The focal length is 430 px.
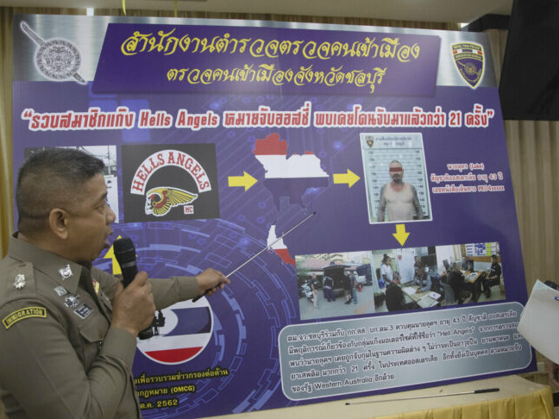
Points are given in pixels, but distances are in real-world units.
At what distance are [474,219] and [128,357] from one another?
1979 mm

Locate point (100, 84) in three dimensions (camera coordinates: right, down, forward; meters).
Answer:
(-0.84, -0.59, 2.03)

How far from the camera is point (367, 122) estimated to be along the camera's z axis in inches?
91.9

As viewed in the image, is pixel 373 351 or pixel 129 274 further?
pixel 373 351

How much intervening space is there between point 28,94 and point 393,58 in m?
1.86

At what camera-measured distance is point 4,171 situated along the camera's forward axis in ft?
9.93

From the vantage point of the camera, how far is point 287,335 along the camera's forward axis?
2.10 m

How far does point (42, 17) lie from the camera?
2003 mm

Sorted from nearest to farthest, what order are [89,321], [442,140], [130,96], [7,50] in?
[89,321]
[130,96]
[442,140]
[7,50]

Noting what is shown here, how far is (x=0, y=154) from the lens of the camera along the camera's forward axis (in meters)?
3.03

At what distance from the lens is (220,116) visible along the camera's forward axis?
215 cm

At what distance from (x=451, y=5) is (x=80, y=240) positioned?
3.40 m

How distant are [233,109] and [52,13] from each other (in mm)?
1958

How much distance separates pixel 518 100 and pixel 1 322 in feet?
9.63

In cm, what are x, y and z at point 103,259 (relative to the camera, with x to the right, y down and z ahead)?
(-81, 23, 197)

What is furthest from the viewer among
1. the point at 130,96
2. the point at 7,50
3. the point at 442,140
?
the point at 7,50

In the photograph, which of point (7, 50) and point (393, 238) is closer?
point (393, 238)

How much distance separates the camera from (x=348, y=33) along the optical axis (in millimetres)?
2350

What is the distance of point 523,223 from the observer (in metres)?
3.81

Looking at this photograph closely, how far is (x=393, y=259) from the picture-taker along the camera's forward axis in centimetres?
227

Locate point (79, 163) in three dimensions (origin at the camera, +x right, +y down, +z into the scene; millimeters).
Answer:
(-544, -126, 1177)

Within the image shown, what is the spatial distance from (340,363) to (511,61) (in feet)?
6.89

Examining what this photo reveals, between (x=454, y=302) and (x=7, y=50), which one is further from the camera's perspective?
(x=7, y=50)
